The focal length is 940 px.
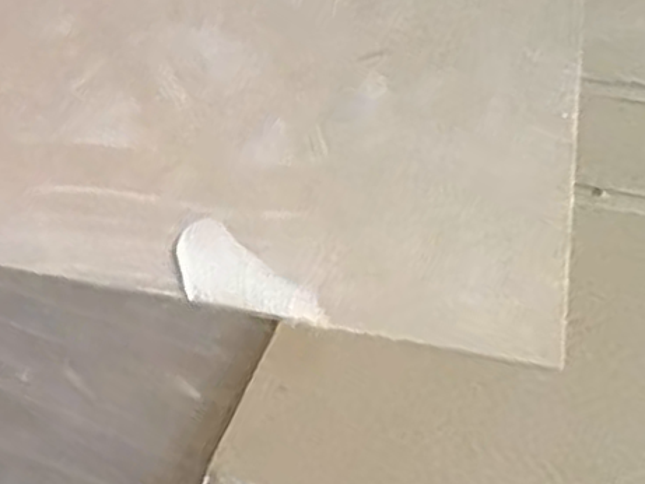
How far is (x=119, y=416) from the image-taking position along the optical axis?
1.793 ft

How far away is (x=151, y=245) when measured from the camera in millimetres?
303

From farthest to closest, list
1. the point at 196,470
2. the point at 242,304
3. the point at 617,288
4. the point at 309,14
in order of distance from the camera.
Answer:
the point at 617,288 > the point at 196,470 > the point at 309,14 > the point at 242,304

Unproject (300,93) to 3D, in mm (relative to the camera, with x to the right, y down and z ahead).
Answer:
(-8, -52, 325)

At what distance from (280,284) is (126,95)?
0.275ft

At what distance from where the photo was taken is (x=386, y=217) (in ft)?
1.047

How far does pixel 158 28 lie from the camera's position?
1.057 feet

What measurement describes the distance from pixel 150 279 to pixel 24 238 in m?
0.043

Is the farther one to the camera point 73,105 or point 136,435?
point 136,435

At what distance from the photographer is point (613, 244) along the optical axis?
61.0 centimetres

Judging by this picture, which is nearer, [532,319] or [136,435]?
[532,319]

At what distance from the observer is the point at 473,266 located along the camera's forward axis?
318mm

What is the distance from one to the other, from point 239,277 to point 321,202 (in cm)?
3.9

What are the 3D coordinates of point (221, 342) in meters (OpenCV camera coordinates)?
(-0.061, 0.059, 0.573)

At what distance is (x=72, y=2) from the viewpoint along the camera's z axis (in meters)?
0.318

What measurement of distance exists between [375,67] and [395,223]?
2.22 inches

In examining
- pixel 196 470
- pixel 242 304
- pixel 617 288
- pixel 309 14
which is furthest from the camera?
pixel 617 288

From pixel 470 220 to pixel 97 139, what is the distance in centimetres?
12.8

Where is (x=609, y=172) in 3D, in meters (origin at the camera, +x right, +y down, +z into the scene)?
(0.185, -0.047, 0.636)

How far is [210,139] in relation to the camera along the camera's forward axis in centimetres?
31.6

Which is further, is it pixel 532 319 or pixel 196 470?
pixel 196 470

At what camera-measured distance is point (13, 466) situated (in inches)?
20.67

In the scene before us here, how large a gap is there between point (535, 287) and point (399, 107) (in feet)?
0.246
